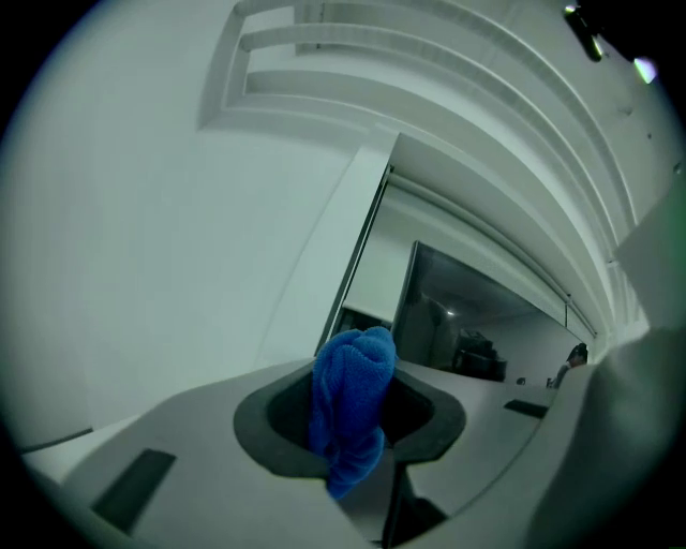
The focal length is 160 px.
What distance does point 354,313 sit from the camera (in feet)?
1.698

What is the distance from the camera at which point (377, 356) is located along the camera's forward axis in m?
0.085

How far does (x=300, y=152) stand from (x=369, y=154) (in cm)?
20.8

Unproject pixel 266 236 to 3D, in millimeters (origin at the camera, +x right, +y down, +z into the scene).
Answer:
(-175, -88, 335)

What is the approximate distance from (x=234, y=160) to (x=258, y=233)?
12.59 inches

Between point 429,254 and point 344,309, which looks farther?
point 344,309

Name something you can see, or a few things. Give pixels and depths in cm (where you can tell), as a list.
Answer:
- cloth [352,413]: 7.6 cm
- monitor [473,322]

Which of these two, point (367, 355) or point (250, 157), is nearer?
point (367, 355)

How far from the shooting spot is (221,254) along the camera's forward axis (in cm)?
31.7

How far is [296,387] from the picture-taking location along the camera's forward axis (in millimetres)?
73

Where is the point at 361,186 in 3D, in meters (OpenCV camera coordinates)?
(0.043, -0.227, 0.376)

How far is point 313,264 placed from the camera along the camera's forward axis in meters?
0.314

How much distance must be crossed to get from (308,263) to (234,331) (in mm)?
207

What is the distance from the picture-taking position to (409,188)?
64.5 cm

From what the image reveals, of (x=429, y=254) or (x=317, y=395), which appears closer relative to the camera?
(x=317, y=395)

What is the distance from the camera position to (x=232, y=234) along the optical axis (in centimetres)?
33.2

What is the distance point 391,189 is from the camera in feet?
2.158

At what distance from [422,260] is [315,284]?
20.5 centimetres
